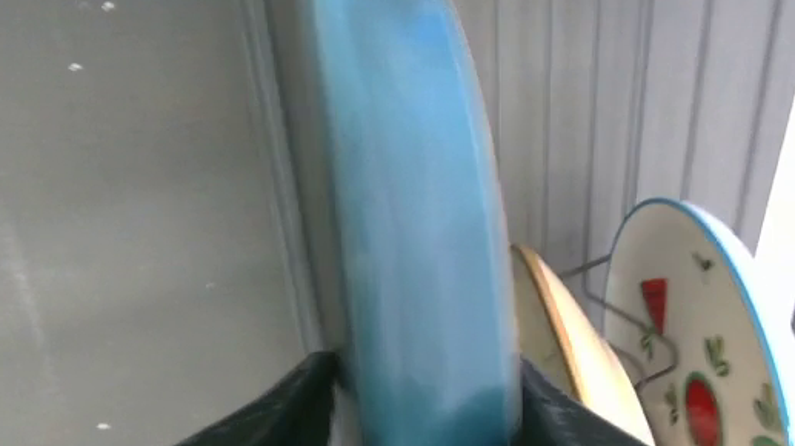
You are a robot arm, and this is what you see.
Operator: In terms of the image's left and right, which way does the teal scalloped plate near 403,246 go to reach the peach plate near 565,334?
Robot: Right
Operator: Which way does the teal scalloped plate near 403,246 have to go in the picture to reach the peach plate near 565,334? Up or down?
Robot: Down
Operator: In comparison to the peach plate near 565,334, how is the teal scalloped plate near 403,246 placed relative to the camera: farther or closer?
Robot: Closer
